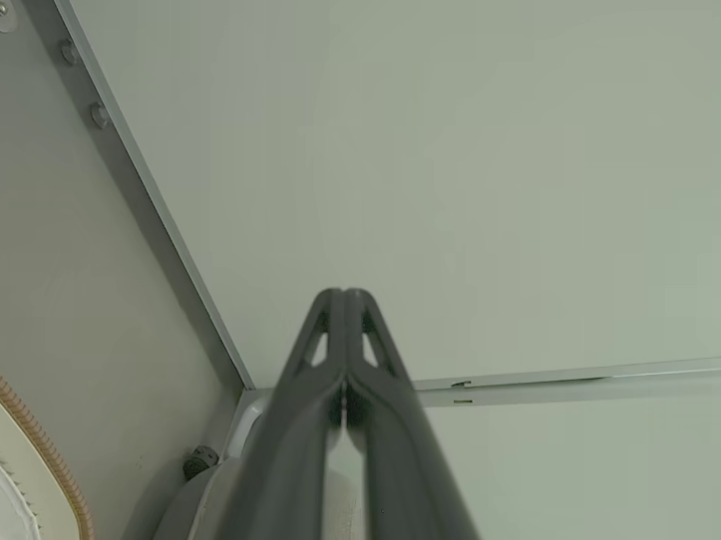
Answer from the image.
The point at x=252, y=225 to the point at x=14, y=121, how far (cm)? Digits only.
33.6
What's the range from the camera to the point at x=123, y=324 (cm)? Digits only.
71.3
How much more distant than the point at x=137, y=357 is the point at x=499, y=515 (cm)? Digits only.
35.3
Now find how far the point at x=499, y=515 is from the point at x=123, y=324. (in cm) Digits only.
89.9
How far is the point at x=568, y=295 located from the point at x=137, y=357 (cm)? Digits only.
67.3
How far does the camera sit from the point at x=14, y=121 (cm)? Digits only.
56.9
